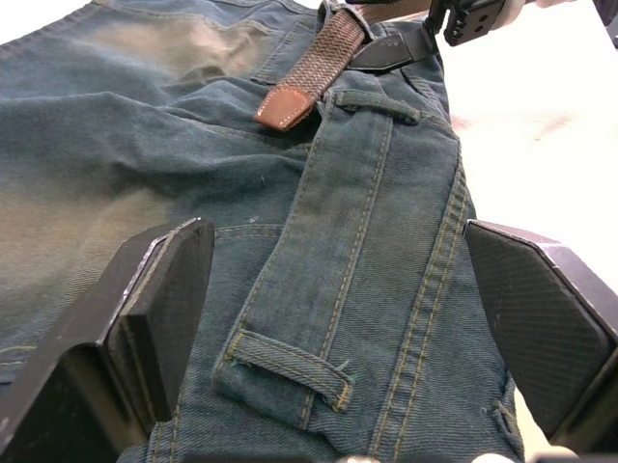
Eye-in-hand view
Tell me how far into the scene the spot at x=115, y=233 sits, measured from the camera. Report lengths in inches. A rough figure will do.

~8 inches

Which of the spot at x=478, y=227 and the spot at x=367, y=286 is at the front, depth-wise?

The spot at x=478, y=227

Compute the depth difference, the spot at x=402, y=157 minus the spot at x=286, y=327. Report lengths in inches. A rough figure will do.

~2 inches

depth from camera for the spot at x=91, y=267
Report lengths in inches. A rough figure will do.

~7 inches

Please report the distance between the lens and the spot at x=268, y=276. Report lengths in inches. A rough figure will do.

~7 inches

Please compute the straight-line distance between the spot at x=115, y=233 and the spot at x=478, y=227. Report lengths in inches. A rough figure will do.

~7 inches

